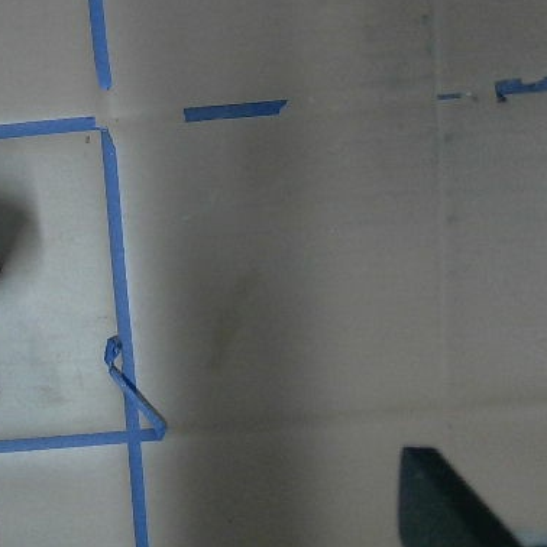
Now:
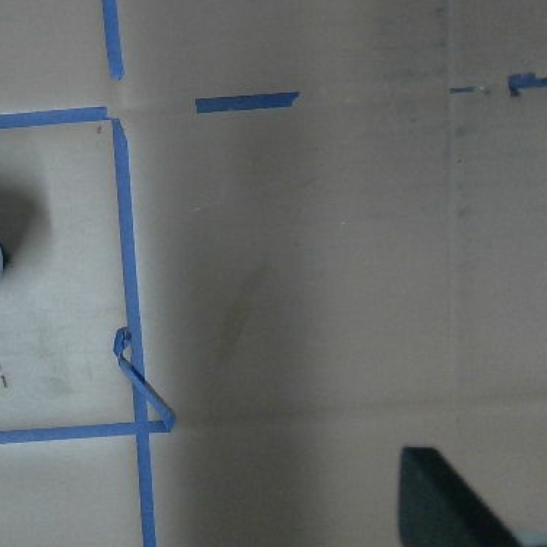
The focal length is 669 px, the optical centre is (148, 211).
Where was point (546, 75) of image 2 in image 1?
[533, 81]
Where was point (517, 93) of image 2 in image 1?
[504, 99]
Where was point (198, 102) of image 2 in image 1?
[187, 111]
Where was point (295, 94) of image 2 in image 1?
[283, 102]
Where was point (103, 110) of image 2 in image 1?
[91, 120]
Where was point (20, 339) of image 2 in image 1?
[12, 349]
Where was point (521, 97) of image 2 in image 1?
[509, 103]
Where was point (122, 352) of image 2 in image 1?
[113, 361]
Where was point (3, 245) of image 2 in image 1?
out of view
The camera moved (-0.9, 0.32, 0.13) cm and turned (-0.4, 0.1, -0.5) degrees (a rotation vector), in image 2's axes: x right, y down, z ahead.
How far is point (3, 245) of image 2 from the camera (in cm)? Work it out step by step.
In image 1: out of view, so can't triangulate
Depth ≈ 49.5 cm
